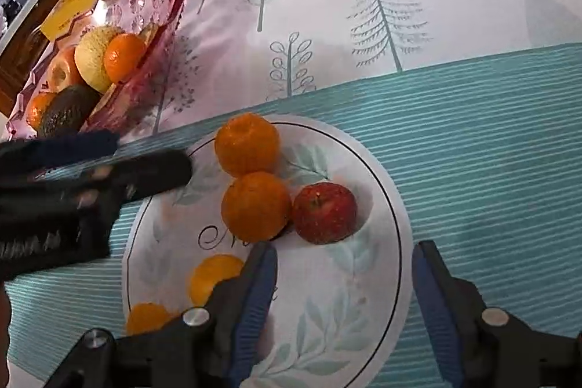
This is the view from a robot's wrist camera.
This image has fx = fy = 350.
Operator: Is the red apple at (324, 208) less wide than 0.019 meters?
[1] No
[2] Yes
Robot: 1
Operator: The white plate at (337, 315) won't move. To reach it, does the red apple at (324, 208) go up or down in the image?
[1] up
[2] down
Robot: 2
